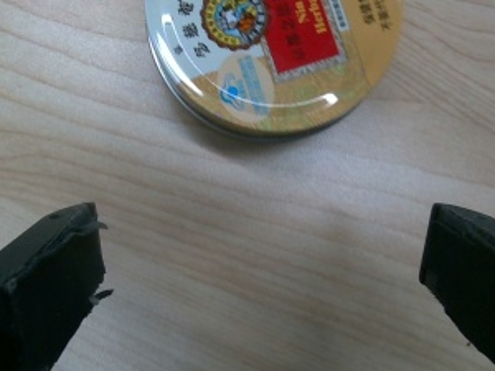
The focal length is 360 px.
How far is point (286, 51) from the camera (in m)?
0.095
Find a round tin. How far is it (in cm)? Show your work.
Position in the image: (273, 63)
Opposite edges: (160, 69), (385, 69)
Size in the image = 385 − 160 = 225 px
Actual size ≈ 6.0 cm
Distance from the camera = focal length × actual size / size in the image = 360 × 6.0 / 225 = 9.6 cm
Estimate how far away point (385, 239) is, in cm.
12.1
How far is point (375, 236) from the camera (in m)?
0.121
